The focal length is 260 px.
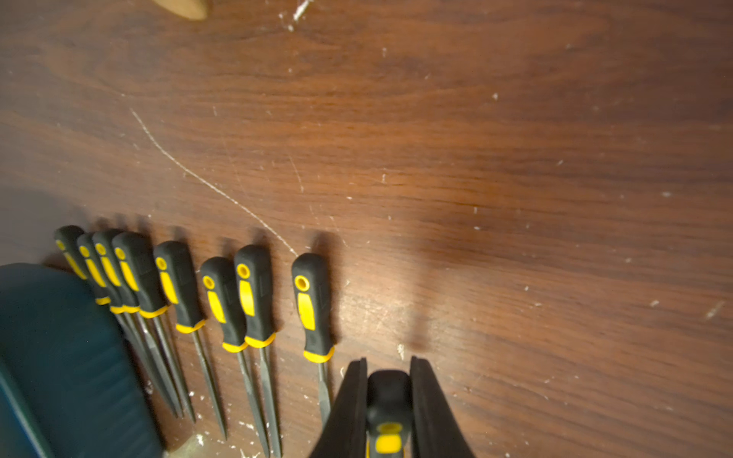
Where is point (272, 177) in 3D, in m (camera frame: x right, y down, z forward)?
(-0.055, -0.027, 0.137)

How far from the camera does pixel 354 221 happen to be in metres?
0.130

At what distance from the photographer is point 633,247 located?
0.099m

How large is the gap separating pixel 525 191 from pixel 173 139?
0.617 ft

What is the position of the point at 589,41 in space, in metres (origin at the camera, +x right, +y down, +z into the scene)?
(0.072, -0.060, 0.086)

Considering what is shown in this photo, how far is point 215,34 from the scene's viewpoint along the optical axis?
124 mm

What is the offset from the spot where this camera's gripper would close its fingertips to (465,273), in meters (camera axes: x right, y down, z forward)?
(0.037, -0.032, 0.026)

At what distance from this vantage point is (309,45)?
0.370ft

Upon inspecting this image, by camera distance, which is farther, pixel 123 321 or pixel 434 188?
pixel 123 321

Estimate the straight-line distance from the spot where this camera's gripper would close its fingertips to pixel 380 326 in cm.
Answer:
4.8

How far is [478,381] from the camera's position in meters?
0.134

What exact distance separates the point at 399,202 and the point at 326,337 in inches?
3.31

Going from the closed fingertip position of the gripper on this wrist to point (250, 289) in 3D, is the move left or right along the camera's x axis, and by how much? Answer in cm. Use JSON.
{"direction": "left", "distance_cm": 7.7}

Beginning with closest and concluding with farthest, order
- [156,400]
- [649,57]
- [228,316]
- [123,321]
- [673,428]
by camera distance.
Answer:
[649,57] → [673,428] → [228,316] → [123,321] → [156,400]

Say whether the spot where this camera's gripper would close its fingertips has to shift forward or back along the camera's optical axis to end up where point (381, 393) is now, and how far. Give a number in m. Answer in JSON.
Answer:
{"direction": "back", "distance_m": 0.021}

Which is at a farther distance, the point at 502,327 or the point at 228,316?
the point at 228,316

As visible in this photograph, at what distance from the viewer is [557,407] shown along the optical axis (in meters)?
0.126

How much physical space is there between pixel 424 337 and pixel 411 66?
0.120 meters

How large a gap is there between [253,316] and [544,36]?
18.6cm

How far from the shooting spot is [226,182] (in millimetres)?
147

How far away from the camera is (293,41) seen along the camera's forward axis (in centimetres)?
11.4

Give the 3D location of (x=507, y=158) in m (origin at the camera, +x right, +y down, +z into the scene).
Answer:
(0.053, -0.027, 0.103)

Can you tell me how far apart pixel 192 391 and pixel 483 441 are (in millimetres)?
229

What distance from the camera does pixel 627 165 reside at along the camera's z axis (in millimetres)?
92

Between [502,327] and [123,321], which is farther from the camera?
[123,321]

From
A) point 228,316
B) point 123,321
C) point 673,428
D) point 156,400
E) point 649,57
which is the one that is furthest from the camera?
point 156,400

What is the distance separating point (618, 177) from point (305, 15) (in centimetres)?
13.8
